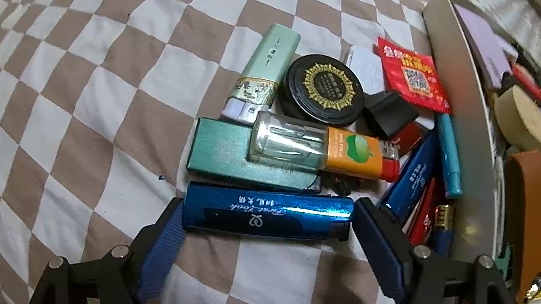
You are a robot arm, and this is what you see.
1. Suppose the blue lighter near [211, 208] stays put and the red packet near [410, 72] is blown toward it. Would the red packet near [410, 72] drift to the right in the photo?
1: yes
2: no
2: no
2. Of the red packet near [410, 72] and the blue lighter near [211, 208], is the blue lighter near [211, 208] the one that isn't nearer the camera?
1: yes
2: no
2: no
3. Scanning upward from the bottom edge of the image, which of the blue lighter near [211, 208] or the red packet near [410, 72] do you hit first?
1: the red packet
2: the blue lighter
2: the blue lighter
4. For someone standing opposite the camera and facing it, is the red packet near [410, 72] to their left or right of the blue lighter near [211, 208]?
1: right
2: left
2: left
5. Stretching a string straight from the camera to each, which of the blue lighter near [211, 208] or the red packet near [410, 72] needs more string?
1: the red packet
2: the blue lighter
1: the red packet
